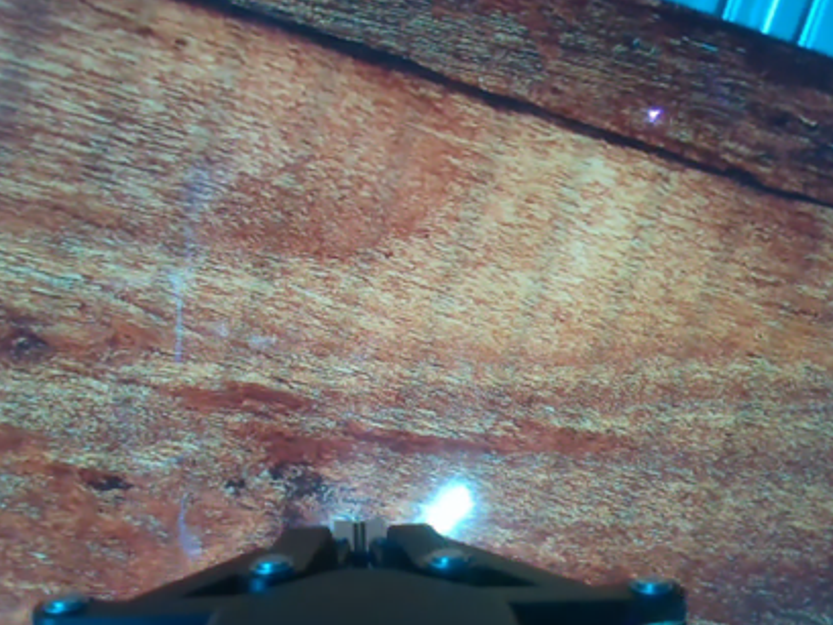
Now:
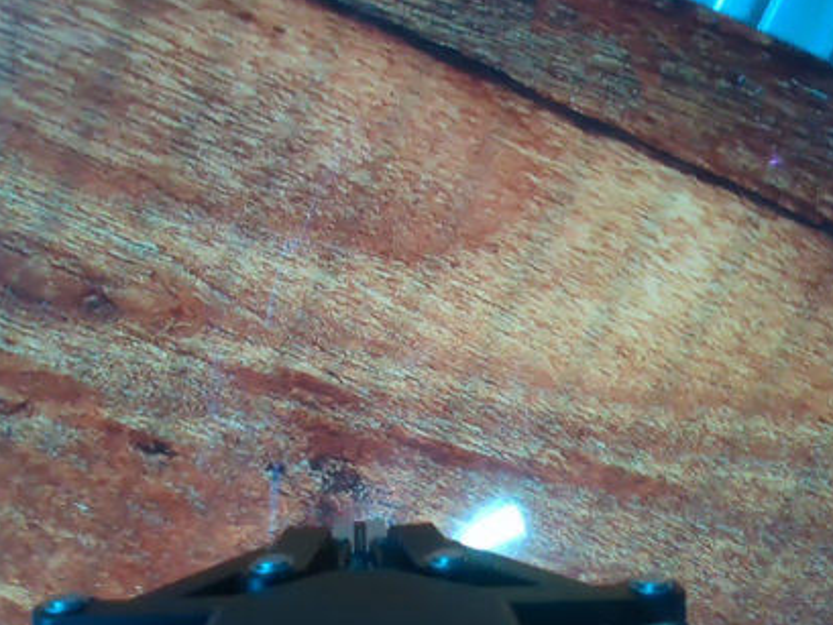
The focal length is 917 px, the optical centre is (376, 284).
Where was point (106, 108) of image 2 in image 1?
[10, 142]
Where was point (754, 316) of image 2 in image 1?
[676, 266]
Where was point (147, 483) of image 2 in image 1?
[104, 520]
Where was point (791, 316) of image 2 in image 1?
[709, 261]
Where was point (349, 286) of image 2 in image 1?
[286, 290]
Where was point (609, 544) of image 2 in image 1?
[570, 503]
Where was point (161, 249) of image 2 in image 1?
[88, 279]
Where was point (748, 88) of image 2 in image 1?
[643, 50]
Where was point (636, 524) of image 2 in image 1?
[593, 480]
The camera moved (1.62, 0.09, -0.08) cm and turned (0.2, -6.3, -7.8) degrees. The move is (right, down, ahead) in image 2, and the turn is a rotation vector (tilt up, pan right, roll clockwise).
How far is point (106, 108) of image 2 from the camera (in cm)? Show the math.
In image 1: (10, 142)
Lens distortion: small
With the camera's turn undone = (10, 142) rotated by (-0.2, 6.3, 7.8) degrees = (144, 110)
Parallax in x = 144 - 106 = 38 px
Pixels from centre = 144 - 376 = -232 px
Depth = (focal length * move right - pixels from centre * move ahead) / parallax = (917 * 1.62 - (-232) * (-0.08)) / 38 = (1485.54 - 18.56) / 38 = 1466.98 / 38 = 38.6 cm
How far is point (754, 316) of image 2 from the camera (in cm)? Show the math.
In image 1: (676, 266)
Lens distortion: small
With the camera's turn undone = (676, 266) rotated by (-0.2, 6.3, 7.8) degrees = (791, 318)
Parallax in x = 791 - 754 = 37 px
Pixels from centre = 791 - 376 = 415 px
Depth = (focal length * move right - pixels from centre * move ahead) / parallax = (917 * 1.62 - 415 * (-0.08)) / 37 = (1485.54 - (-33.2)) / 37 = 1518.74 / 37 = 41.0 cm
